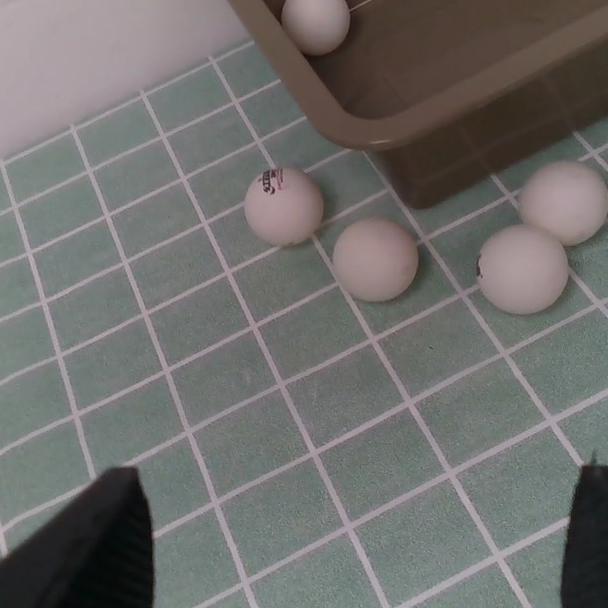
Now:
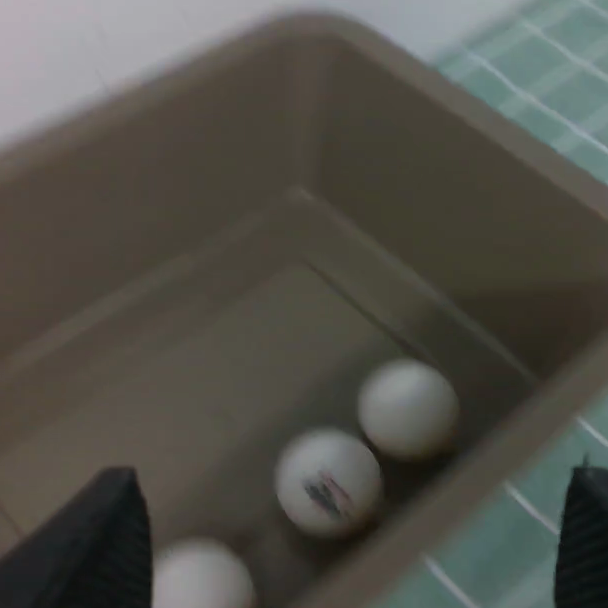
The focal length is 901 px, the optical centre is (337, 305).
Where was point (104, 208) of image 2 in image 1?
out of view
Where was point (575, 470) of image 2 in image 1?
on the gripper
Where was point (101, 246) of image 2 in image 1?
out of view
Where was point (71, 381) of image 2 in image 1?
[430, 2]
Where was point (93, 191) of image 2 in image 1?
out of view
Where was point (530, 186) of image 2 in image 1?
out of view
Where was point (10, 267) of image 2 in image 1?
out of view
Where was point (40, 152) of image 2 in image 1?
out of view
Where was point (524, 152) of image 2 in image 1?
out of view
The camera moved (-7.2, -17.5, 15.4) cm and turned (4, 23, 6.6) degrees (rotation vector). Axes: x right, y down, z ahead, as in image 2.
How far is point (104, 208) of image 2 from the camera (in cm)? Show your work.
Match in image 1: out of view, so can't triangulate
Depth by eye ≈ 36.9 cm
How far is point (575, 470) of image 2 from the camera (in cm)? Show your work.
Match in image 1: it moves with the camera, so can't triangulate
Depth by eye ≈ 11.5 cm
